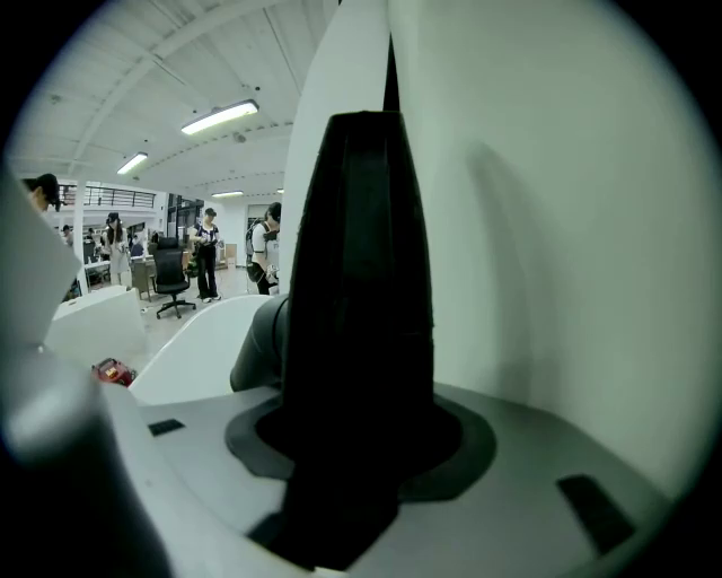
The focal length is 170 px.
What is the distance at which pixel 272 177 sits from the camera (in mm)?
3486

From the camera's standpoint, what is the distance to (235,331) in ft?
2.889

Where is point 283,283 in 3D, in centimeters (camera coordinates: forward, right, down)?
(38.5, -18.9, -1.6)

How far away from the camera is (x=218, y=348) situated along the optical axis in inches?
31.44

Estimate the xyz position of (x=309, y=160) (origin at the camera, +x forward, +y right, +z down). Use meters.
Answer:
(0.315, -0.118, -0.288)

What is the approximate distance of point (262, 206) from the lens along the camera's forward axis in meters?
4.333

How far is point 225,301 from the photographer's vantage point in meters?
0.921

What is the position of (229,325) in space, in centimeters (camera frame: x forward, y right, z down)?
(87.7, -81.9, 21.7)

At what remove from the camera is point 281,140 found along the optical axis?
2.158 meters

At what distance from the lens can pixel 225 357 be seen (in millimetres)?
802

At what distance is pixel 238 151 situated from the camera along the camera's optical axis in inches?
89.06

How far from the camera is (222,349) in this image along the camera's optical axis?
0.811 metres
